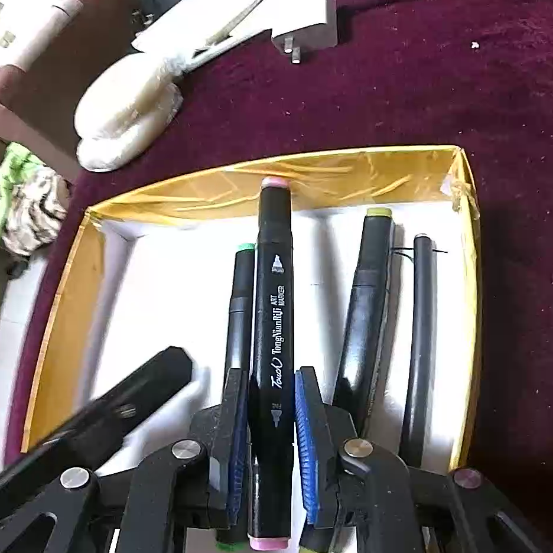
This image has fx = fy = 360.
The z-distance from the camera to the black marker @ 273,367 is 11.9 cm.
The estimated width of the black marker @ 273,367 is 1.3 cm.
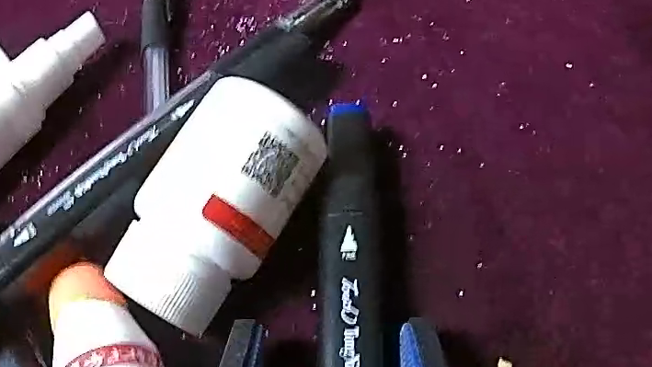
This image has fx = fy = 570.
The z-distance from the camera to the white jar @ 216,201 is 12.3 cm.
The estimated width of the white jar @ 216,201 is 3.2 cm.
